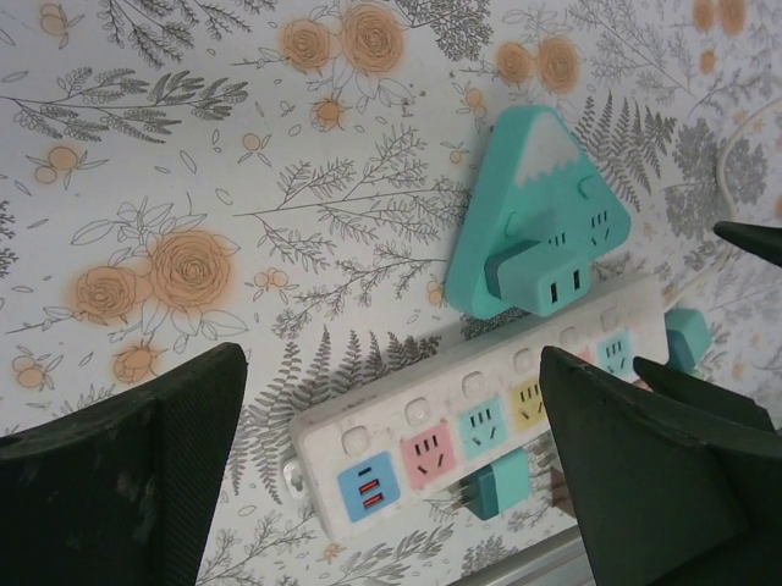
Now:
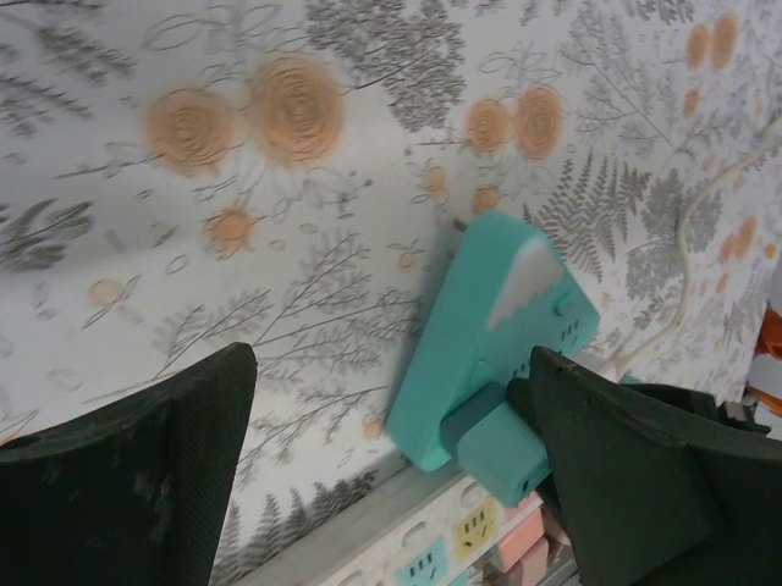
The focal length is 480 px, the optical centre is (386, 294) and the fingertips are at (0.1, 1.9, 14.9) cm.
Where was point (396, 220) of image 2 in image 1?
[445, 124]
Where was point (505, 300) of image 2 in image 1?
[528, 161]
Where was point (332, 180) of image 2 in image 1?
[397, 88]
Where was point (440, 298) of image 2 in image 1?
[480, 177]
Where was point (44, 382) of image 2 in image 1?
[212, 195]
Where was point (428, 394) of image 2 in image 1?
[474, 249]
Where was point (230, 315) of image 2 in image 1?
[327, 173]
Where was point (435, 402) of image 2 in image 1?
[479, 250]
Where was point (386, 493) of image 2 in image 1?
[447, 353]
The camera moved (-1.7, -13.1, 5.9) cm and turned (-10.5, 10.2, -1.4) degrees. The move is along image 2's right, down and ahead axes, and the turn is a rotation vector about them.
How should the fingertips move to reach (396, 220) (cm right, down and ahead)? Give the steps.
Match in image 1: (445, 124)
Lens distortion: small
With the camera's turn undone = (445, 124) rotated by (10.5, -10.2, 1.4) degrees = (366, 19)
Parallax in y = 19 - 220 = -201 px
Pixels from centre = 19 - 294 = -275 px
Depth = (focal length × move down - pixels from centre × move ahead) / parallax = (480 × (-13.1) - (-275) × 5.9) / (-201) = (-6288 - (-1622.5)) / (-201) = -4665.5 / (-201) = 23.2 cm
Right of the camera = (x - centre x) × depth / focal length = (396 - 386) × 23.2 / 480 = 0.5 cm
Down from the camera = (y - centre y) × depth / focal length = (220 - 294) × 23.2 / 480 = -3.6 cm
Offset = (right, down, depth) - fingertips = (0.5, -3.6, 23.2) - (0.1, 1.9, 14.9) = (0.4, -5.5, 8.3) cm
Between the fingers? no
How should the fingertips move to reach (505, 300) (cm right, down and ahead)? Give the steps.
Match in image 1: (528, 161)
Lens distortion: small
With the camera's turn undone = (528, 161) rotated by (10.5, -10.2, 1.4) degrees = (450, 70)
Parallax in y = 70 - 300 = -230 px
Pixels from centre = 70 - 294 = -224 px
Depth = (focal length × move down - pixels from centre × move ahead) / parallax = (480 × (-13.1) - (-224) × 5.9) / (-230) = (-6288 - (-1321.6)) / (-230) = -4966.4 / (-230) = 21.6 cm
Right of the camera = (x - centre x) × depth / focal length = (505 - 386) × 21.6 / 480 = 5.4 cm
Down from the camera = (y - centre y) × depth / focal length = (300 - 294) × 21.6 / 480 = 0.3 cm
Offset = (right, down, depth) - fingertips = (5.4, 0.3, 21.6) - (0.1, 1.9, 14.9) = (5.3, -1.6, 6.7) cm
Between the fingers? no
